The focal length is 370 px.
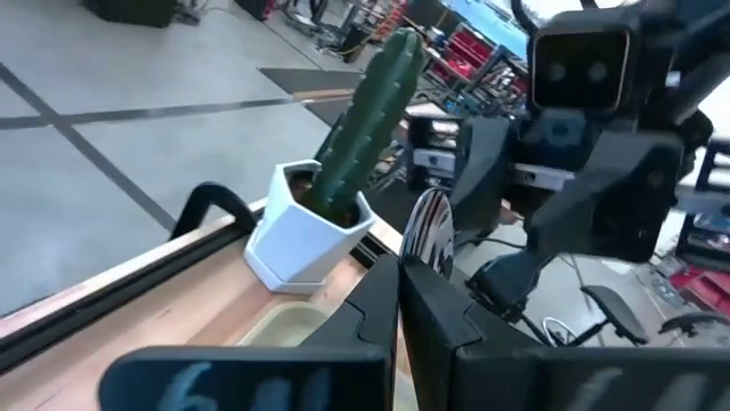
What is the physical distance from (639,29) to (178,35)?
150.71 inches

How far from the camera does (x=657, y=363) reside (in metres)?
0.035

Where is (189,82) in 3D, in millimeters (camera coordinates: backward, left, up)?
(-2713, 1315, 931)

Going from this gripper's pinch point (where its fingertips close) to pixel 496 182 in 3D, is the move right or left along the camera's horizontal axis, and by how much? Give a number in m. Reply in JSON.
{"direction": "right", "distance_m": 0.057}

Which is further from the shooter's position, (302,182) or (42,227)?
(42,227)

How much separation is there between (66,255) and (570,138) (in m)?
1.598

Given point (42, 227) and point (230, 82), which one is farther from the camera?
point (230, 82)

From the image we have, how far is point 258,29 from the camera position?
474.0 cm

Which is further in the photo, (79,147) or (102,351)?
(79,147)

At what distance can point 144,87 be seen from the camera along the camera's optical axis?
7.681 ft

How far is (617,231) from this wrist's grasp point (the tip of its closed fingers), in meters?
0.118

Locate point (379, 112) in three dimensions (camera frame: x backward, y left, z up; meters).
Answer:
(-0.406, -0.013, 0.106)

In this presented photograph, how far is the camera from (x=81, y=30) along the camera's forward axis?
243.4cm

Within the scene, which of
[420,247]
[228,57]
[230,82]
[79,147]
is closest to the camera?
[420,247]

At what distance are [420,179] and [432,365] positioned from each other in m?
0.194

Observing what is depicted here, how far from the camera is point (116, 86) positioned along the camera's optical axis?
218.9 centimetres

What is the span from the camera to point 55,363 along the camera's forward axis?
0.304 m

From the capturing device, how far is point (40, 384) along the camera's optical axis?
290 mm

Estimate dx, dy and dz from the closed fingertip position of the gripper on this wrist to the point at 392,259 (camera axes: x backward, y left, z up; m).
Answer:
(0.008, 0.003, 0.005)

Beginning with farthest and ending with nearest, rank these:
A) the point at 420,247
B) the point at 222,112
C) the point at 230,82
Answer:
the point at 230,82
the point at 222,112
the point at 420,247

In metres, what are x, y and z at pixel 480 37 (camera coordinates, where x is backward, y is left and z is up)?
(-4.242, -1.306, 1.981)

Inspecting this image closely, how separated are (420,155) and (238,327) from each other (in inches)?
12.22

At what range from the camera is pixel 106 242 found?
4.582 ft

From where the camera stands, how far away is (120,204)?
5.116 feet

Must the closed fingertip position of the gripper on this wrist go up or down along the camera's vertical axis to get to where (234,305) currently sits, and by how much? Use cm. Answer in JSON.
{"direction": "down", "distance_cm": 9.7}

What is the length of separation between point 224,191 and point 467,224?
0.424 m

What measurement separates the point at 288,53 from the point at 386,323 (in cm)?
509.8
